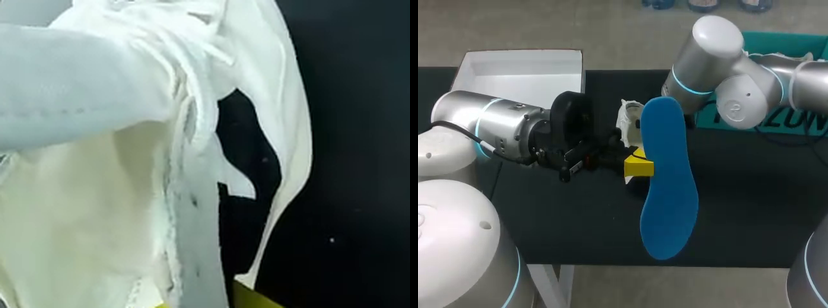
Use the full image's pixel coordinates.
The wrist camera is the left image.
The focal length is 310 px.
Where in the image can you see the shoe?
(118, 164)

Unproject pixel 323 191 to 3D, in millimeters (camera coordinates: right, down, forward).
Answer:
(70, 22, 174)

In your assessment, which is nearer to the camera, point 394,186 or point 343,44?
point 394,186

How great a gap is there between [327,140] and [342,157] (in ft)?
0.045

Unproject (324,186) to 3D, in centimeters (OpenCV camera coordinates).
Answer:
(7.2, 1.9, 17.5)

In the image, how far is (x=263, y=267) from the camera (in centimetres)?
17.3

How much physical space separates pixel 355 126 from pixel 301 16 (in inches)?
3.71

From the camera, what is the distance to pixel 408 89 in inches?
6.84

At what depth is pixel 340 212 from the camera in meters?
0.168

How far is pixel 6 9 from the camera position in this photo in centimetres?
18.1

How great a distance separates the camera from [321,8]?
0.207 meters

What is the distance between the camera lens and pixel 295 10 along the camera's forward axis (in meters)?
0.212

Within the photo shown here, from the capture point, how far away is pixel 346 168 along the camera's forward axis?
0.174 m

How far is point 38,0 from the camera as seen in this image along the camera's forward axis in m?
0.209

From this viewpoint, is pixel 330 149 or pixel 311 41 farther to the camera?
pixel 311 41

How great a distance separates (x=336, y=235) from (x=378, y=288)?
0.043m

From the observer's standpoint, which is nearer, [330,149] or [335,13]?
[330,149]

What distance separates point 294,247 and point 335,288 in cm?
3.6
